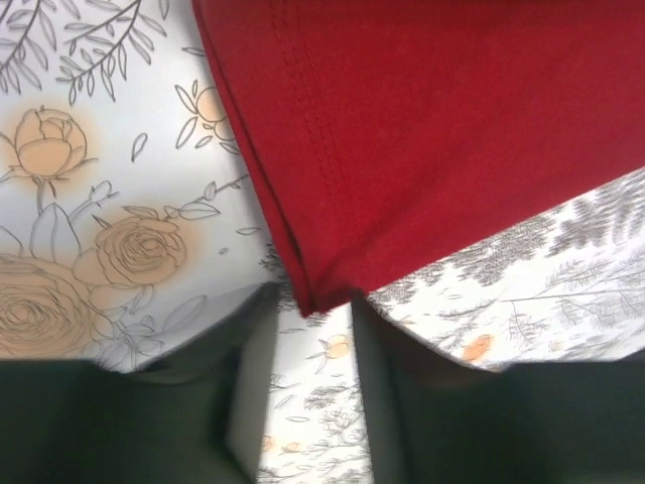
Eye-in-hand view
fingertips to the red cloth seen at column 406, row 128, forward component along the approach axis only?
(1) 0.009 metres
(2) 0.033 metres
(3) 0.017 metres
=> (2) 0.033 metres
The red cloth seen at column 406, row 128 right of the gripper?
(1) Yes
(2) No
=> (1) Yes
